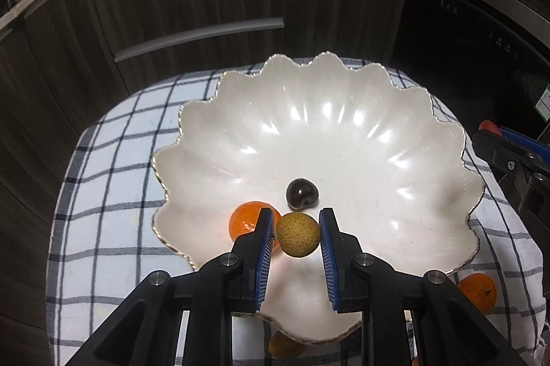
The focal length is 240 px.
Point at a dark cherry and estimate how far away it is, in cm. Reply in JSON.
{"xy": [302, 195], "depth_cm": 20.0}
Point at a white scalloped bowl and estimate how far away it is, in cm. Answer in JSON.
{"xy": [337, 131], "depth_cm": 27.4}
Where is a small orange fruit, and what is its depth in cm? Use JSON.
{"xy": [285, 344], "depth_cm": 12.9}
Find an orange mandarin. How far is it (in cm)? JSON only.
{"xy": [246, 221], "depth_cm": 16.7}
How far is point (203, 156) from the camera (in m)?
0.218
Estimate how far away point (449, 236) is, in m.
0.155
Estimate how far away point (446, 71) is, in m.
0.545
